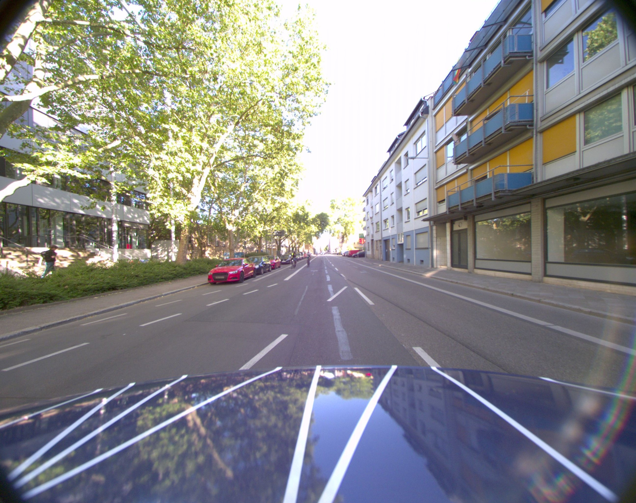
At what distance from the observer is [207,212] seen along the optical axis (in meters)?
37.9

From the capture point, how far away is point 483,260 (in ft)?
41.9

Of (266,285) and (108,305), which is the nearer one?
(108,305)

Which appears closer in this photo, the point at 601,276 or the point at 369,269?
the point at 601,276

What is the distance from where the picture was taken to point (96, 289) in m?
8.62

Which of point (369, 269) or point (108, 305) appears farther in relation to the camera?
point (369, 269)

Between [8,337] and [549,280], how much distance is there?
53.5ft

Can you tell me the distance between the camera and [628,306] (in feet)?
19.0

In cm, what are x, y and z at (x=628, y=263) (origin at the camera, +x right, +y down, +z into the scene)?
(1757, 54, 1270)

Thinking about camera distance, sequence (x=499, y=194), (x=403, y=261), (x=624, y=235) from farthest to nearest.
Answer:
(x=403, y=261) > (x=624, y=235) > (x=499, y=194)

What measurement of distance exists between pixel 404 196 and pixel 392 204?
4.43 m

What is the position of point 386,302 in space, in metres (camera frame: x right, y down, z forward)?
(2.20, 1.58, 7.33)

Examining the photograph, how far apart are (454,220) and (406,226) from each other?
825cm

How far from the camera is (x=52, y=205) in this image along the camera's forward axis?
58.6 feet

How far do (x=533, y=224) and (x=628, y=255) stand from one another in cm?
963

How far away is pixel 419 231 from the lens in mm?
19915

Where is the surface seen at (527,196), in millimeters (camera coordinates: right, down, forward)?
(8191, -2245, 8785)

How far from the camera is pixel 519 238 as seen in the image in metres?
12.8

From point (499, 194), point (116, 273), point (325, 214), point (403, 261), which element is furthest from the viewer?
point (325, 214)

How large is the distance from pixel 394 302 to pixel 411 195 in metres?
17.2

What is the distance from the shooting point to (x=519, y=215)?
9937 mm

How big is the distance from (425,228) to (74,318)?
20.5 metres

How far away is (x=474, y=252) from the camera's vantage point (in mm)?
12847
